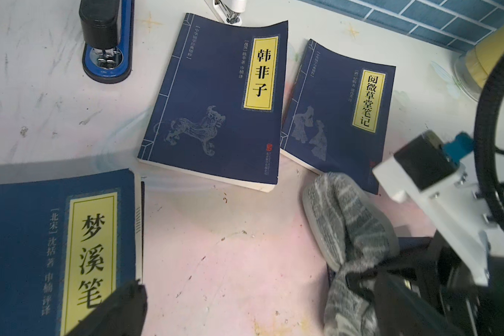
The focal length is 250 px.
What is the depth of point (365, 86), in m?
0.346
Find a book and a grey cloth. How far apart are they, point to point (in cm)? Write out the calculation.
Book: at (216, 118), depth ≈ 25.8 cm
Grey cloth: at (353, 230), depth ≈ 23.2 cm
Difference in the image plane ≈ 16.4 cm
Depth difference = 25.8 − 23.2 = 2.6 cm
Straight-line distance = √(difference in the image plane² + depth difference²) = √(16.4² + 2.6²) = 16.6 cm
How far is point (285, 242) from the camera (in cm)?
24.6
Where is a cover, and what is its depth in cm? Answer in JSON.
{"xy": [22, 254], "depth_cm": 14.5}
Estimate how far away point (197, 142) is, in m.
0.243
